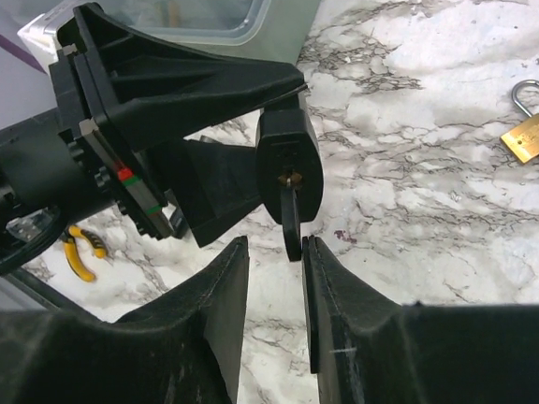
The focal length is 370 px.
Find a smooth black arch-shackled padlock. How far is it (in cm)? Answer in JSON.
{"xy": [287, 158], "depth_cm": 15.4}
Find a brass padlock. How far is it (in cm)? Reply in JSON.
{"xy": [535, 137], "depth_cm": 30.9}
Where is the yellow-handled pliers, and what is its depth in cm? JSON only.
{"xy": [98, 249], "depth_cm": 49.4}
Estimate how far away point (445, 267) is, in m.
0.328
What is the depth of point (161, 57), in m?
0.175
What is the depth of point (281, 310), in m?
0.383
